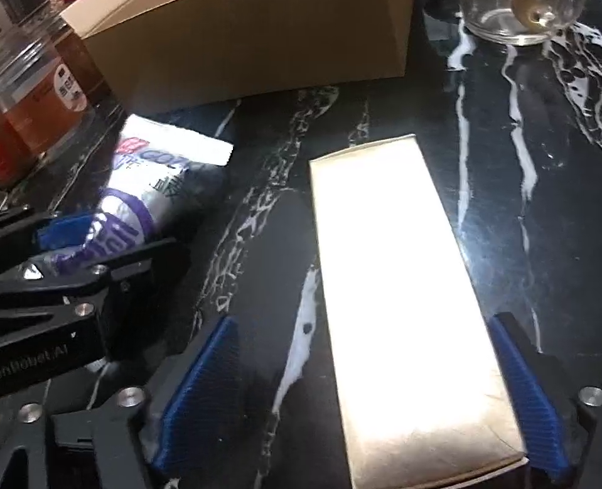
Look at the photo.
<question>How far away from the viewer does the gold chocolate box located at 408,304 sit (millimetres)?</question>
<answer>89 mm</answer>
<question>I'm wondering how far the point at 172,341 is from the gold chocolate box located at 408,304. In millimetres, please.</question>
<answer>112 mm</answer>
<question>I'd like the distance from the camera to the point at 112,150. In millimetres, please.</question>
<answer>284 mm</answer>
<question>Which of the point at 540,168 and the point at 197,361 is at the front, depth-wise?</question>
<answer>the point at 197,361</answer>
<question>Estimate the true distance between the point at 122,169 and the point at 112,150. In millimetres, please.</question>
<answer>139 mm</answer>
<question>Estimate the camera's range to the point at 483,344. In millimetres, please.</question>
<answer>79 mm</answer>
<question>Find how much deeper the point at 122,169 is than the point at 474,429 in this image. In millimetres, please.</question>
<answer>102 mm</answer>
